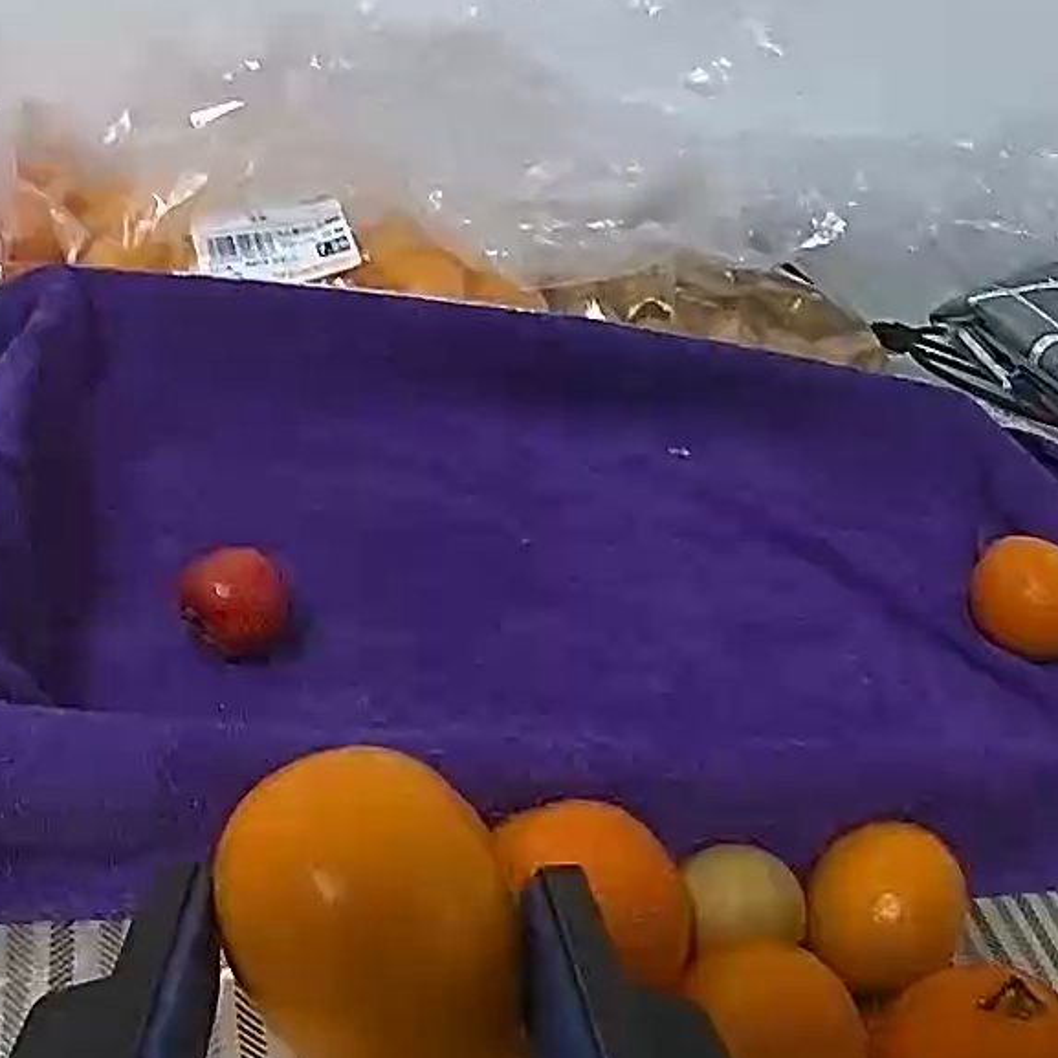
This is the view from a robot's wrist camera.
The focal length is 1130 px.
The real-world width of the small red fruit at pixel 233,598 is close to 2.4 cm.
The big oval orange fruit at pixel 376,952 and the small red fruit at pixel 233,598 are 13.1 cm apart.
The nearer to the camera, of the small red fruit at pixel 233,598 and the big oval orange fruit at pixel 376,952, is the big oval orange fruit.
